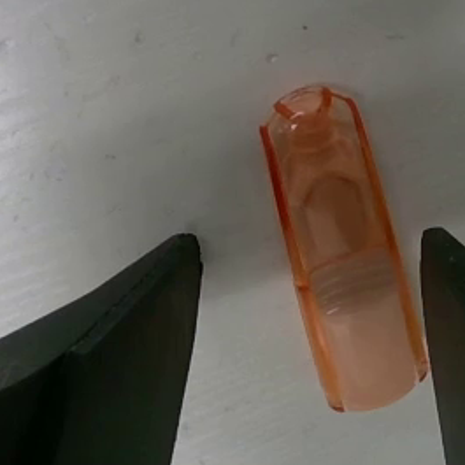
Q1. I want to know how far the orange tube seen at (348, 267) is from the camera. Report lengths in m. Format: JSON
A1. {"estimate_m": 0.149}

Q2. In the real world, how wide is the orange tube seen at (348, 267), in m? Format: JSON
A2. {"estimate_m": 0.023}

